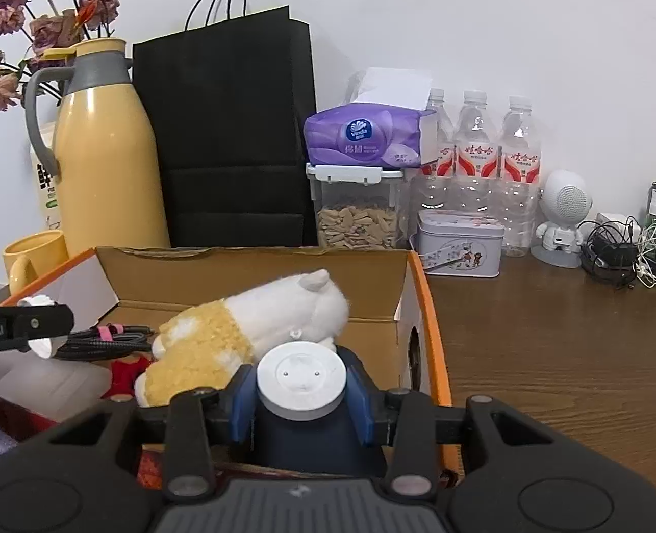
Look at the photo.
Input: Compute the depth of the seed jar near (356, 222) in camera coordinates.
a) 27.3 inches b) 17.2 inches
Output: b) 17.2 inches
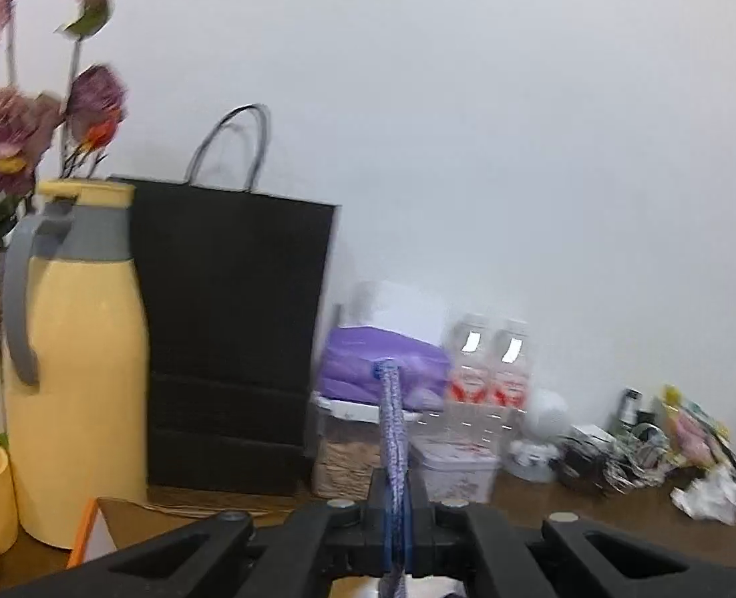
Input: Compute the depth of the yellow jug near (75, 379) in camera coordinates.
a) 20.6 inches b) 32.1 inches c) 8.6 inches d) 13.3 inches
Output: d) 13.3 inches
